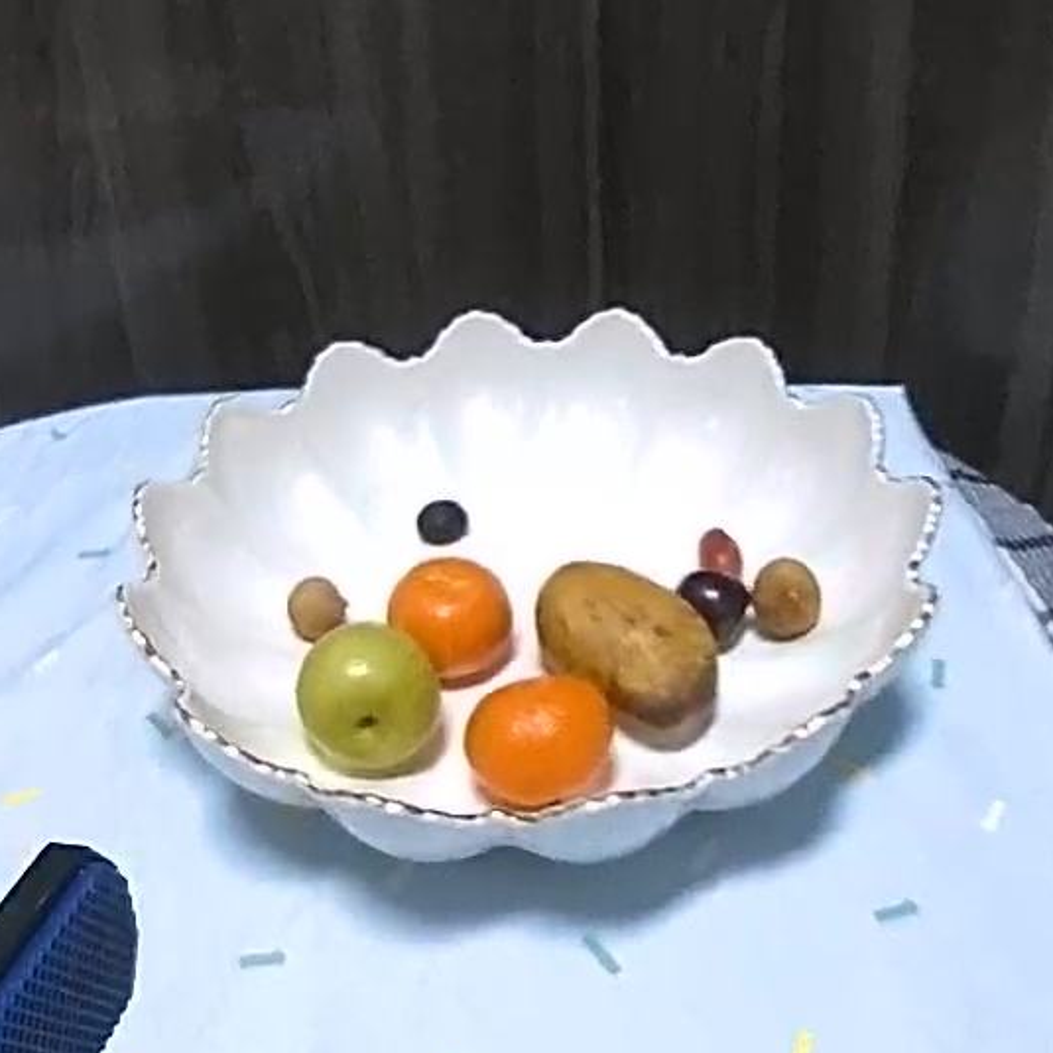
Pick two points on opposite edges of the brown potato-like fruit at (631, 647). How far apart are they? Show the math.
True size ~ 7.5 cm
Endpoints: (548, 577), (714, 716)
Apparent size = sqrt((714 - 548)**2 + (716 - 577)**2) = 217 px
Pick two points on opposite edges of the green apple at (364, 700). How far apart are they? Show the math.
True size ~ 4.7 cm
Endpoints: (296, 700), (439, 700)
Apparent size = 439 - 296 = 143 px
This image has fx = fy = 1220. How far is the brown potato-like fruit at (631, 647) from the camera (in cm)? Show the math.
Depth = focal length * true size / apparent size = 1220 * 7.5 / 217 = 42.2 cm
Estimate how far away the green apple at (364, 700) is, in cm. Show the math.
Depth = focal length * true size / apparent size = 1220 * 4.7 / 143 = 40.1 cm
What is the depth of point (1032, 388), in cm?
56.7
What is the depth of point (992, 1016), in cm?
31.4
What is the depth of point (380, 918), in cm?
35.4
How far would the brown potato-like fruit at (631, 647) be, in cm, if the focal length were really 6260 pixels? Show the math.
Depth = focal length * true size / apparent size = 6260 * 7.5 / 217 = 216.4 cm
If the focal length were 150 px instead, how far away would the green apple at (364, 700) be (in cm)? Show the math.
Depth = focal length * true size / apparent size = 150 * 4.7 / 143 = 4.9 cm
